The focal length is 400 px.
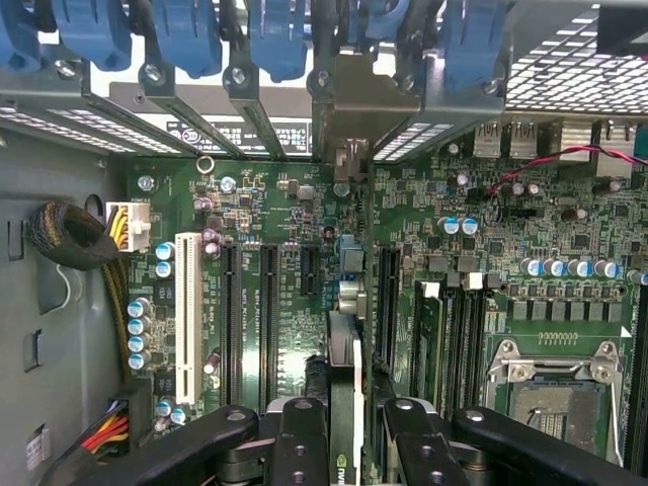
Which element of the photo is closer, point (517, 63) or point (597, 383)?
point (517, 63)

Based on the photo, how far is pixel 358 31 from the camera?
90 millimetres

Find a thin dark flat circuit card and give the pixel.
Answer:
[344,406]

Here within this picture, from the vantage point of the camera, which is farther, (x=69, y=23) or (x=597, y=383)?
(x=597, y=383)

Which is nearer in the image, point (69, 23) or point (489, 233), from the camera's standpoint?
point (69, 23)

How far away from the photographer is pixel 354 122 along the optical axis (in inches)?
4.32

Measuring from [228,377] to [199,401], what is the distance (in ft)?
0.07

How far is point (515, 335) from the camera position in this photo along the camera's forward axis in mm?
214

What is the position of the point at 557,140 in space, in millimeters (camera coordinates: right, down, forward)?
(108, -50, 183)

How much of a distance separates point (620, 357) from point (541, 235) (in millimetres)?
83

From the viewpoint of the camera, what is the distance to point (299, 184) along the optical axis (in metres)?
0.21

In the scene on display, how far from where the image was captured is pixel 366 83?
3.77 inches

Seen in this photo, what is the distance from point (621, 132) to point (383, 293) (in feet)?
0.43

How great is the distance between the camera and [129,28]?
88 mm

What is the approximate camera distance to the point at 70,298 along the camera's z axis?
0.540ft

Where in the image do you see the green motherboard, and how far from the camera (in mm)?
(274, 203), 206 mm

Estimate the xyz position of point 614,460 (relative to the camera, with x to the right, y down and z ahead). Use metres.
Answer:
(0.163, 0.119, 0.221)

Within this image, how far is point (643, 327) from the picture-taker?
0.709 ft

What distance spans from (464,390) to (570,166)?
128 millimetres
